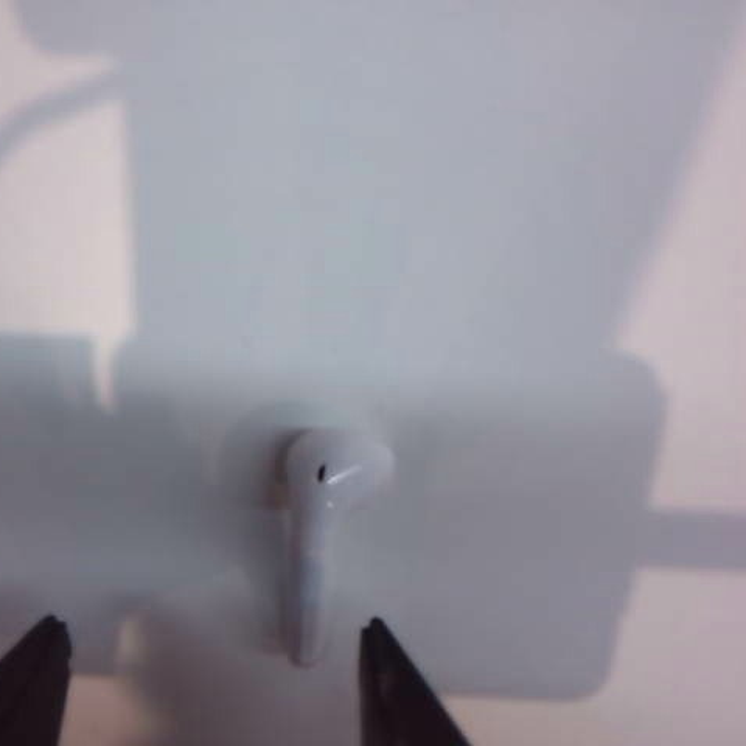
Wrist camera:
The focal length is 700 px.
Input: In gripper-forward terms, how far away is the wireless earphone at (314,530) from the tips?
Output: Looks like 0.029 metres.
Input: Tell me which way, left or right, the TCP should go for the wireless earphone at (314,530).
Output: Right, no doubt.
